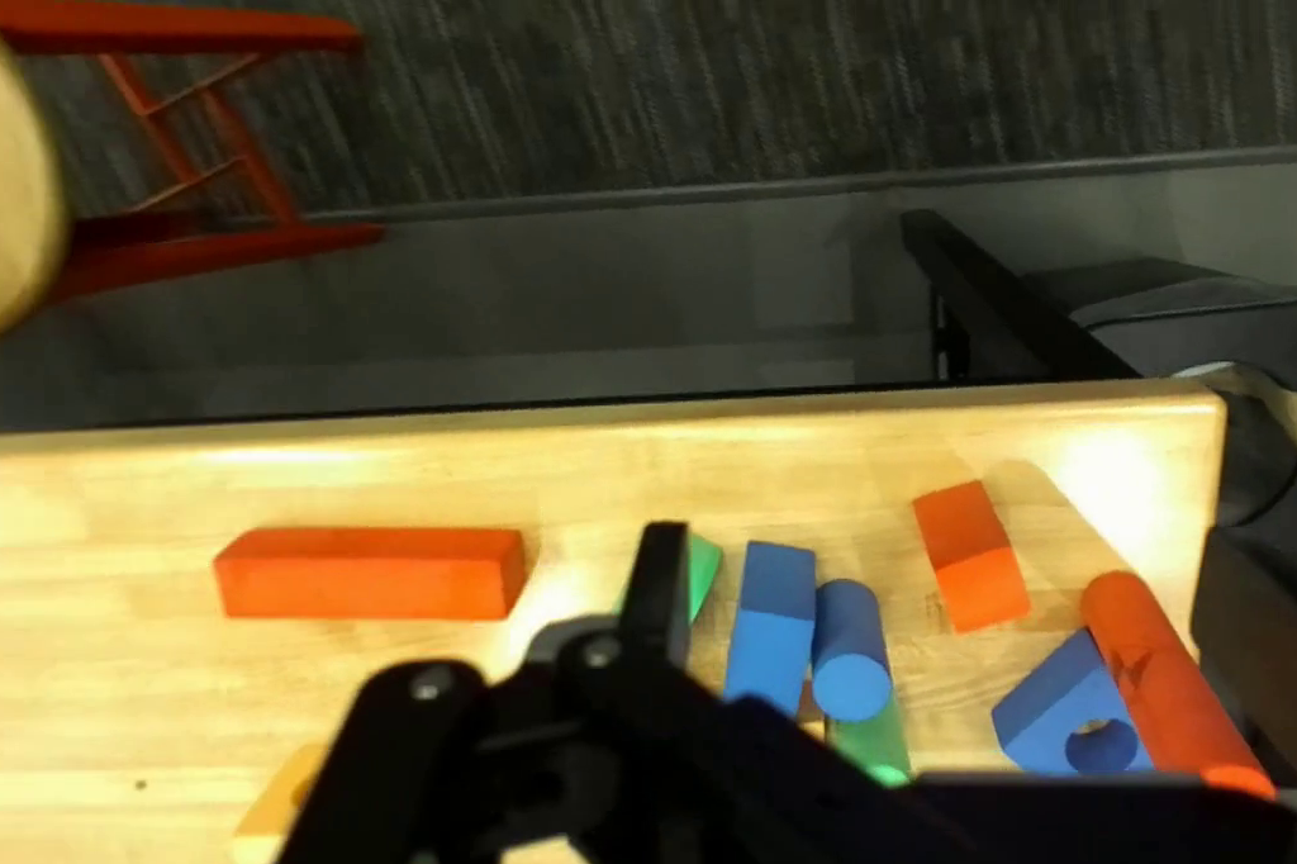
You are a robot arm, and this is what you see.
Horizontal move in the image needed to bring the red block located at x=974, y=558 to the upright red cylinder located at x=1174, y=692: right.
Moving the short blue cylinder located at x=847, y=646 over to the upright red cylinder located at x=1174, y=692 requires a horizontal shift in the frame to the right.
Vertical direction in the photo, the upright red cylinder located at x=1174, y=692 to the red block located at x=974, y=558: up.
